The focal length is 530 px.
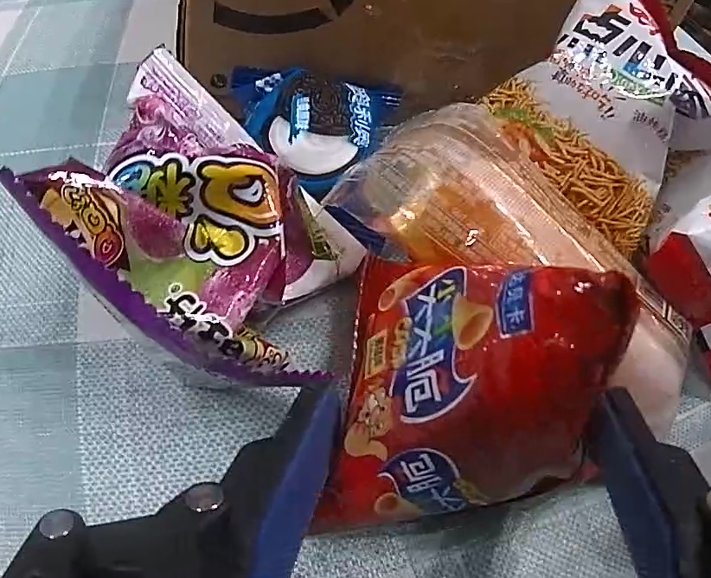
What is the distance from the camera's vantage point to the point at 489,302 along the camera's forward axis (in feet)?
0.331

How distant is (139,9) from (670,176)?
0.911 feet

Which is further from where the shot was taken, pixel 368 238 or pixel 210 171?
pixel 368 238

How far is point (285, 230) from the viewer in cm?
11.6

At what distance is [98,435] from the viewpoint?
0.125m

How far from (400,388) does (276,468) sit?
3.2 centimetres

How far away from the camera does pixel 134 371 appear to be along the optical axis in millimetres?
138

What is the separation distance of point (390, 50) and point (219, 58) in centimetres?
6.4

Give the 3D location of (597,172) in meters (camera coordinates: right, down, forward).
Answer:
(0.072, -0.035, 0.146)

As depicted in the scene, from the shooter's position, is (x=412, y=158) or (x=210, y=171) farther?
(x=412, y=158)

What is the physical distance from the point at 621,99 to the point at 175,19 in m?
0.229

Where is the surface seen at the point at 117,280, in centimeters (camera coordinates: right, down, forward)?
(-4.6, -0.1, 9.4)

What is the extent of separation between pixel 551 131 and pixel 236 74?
115 mm

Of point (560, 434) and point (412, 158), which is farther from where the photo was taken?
point (412, 158)

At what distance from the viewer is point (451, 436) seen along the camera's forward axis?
0.324 ft

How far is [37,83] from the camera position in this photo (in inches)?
7.93

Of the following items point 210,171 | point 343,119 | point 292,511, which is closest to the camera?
point 292,511

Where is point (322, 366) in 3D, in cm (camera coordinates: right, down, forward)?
(-1.0, 2.2, 14.9)

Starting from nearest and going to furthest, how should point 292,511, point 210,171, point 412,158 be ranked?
1. point 292,511
2. point 210,171
3. point 412,158

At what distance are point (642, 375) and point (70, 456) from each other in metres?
0.149

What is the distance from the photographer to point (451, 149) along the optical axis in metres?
0.136

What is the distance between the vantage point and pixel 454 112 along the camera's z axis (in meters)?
0.147

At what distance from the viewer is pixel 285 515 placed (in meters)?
0.083
